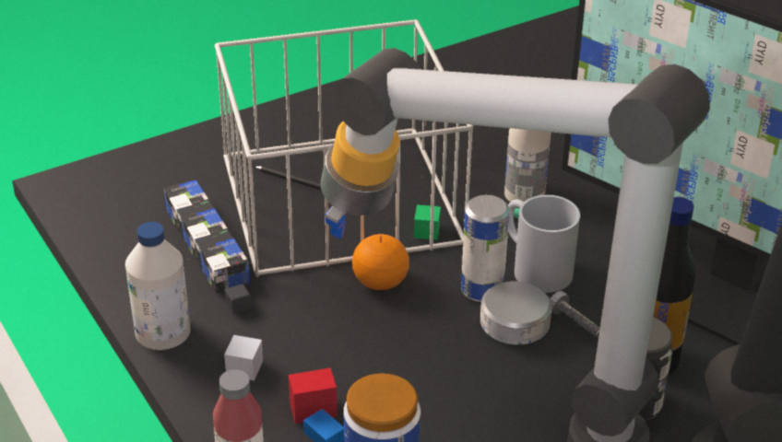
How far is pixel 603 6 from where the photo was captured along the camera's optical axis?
1662mm

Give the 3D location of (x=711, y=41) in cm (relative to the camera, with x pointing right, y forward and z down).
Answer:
(36.4, 159.0, -20.3)

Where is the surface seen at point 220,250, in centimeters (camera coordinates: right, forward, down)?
(-21.3, 175.8, 3.8)

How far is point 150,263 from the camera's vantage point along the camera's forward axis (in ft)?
5.254

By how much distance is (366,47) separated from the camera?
375.8 centimetres

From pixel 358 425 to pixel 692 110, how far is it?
1.501ft

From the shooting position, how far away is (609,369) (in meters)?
1.446

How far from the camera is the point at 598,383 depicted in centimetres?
145.8

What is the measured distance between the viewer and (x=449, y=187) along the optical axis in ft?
6.333

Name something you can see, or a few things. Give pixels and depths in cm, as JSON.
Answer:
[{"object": "can", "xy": [515, 313], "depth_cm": 167.5}, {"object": "jar", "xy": [382, 411], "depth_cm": 140.4}]

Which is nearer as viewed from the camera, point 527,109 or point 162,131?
point 527,109

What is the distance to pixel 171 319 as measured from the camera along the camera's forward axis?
164.8cm

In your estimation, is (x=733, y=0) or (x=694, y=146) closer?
(x=694, y=146)

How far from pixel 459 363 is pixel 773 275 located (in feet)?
1.459

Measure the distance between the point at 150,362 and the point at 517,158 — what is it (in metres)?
0.554

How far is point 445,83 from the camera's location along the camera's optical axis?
4.526ft

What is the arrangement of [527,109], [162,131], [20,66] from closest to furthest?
[527,109]
[162,131]
[20,66]

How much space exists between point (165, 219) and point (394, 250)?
339 mm
